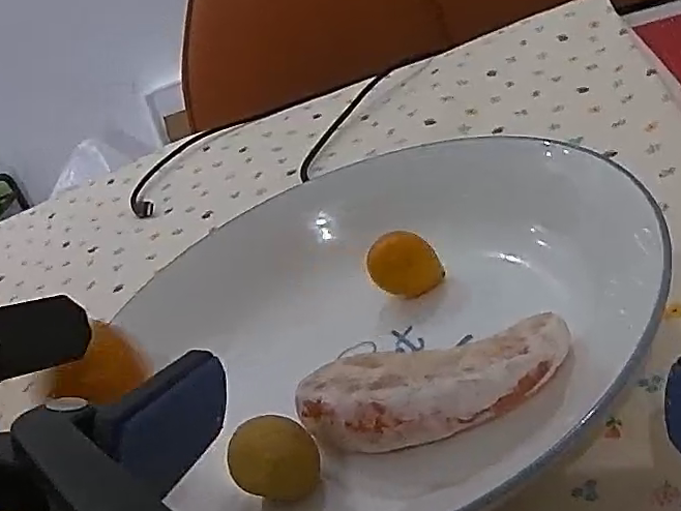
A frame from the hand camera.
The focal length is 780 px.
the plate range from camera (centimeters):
28
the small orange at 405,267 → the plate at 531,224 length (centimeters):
5
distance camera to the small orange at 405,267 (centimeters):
28
